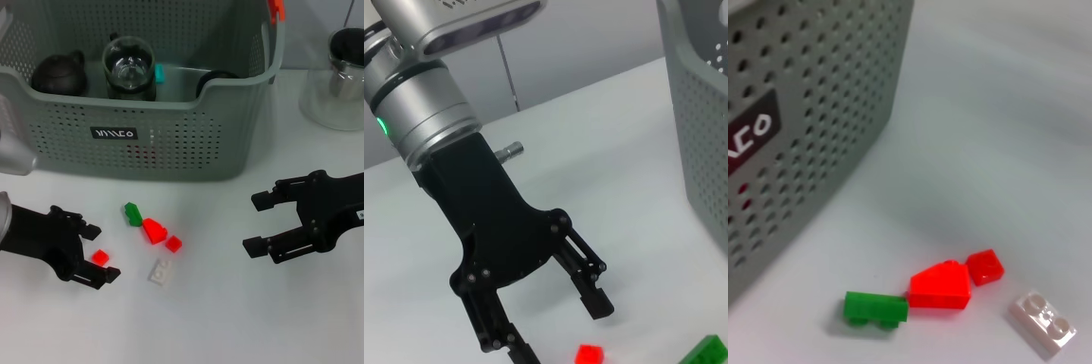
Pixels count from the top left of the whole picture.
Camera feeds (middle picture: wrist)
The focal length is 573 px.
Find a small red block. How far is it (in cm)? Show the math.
Position in the image: (588, 359)
Opposite edges: (576, 357), (602, 360)
Size in pixels = √((602 − 576)² + (360 − 357)²) = 26 px
Physical size ≈ 1.8 cm
Distance from the camera = focal length × physical size / size in pixels = 573 × 1.8 / 26 = 39.7 cm
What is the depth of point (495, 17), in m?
0.317
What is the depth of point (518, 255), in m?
0.348
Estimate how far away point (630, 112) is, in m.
0.664
